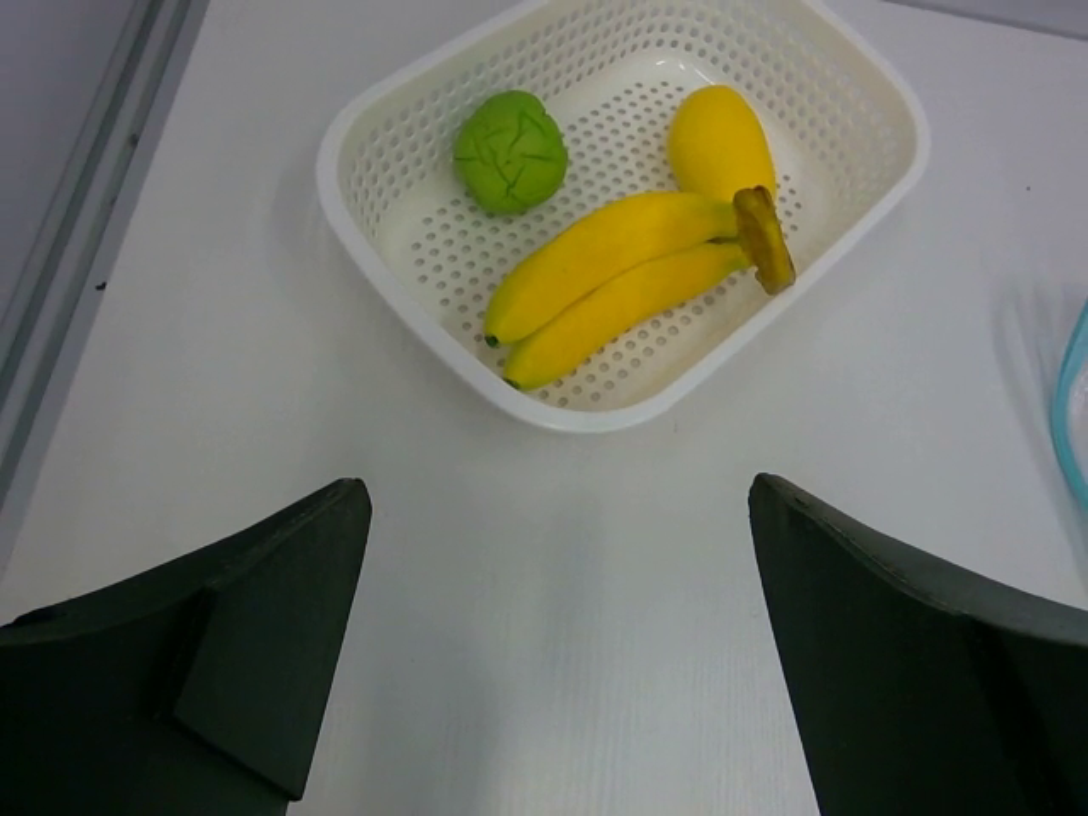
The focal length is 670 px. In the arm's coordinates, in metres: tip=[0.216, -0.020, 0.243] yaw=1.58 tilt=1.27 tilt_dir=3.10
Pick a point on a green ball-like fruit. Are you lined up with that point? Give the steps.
Green ball-like fruit: at (507, 148)
Going straight down, the gripper lands at: (496, 605)
Offset right in the image ≈ -0.007 m
Offset up in the image ≈ 0.250 m
Image right, in the arm's axes = (cos(yaw), sin(yaw)) = (cos(1.58), sin(1.58)) = (-0.009, 1.000)
Image up, in the arm's axes = (-sin(yaw), cos(yaw)) = (-1.000, -0.009)
Move = offset right × image right + offset up × image up = -0.007 × (-0.009, 1.000) + 0.250 × (-1.000, -0.009) = (-0.250, -0.009) m
New position = tip + move = (0.216, -0.020) + (-0.250, -0.009) = (-0.034, -0.029) m
Length of the move = √((-0.250)² + (-0.009)²) = 0.250 m
Lined up (within 0.02 m)? 0.250 ≥ 0.02, so no
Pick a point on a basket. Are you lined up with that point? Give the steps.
Basket: at (609, 63)
Going straight down, the gripper lands at: (496, 605)
Offset right in the image ≈ 0.069 m
Offset up in the image ≈ 0.388 m
Image right, in the arm's axes = (cos(yaw), sin(yaw)) = (cos(1.58), sin(1.58)) = (-0.009, 1.000)
Image up, in the arm's axes = (-sin(yaw), cos(yaw)) = (-1.000, -0.009)
Move = offset right × image right + offset up × image up = 0.069 × (-0.009, 1.000) + 0.388 × (-1.000, -0.009) = (-0.389, 0.066) m
New position = tip + move = (0.216, -0.020) + (-0.389, 0.066) = (-0.173, 0.046) m
Length of the move = √((-0.389)² + 0.066²) = 0.395 m
Lined up (within 0.02 m)? 0.395 ≥ 0.02, so no
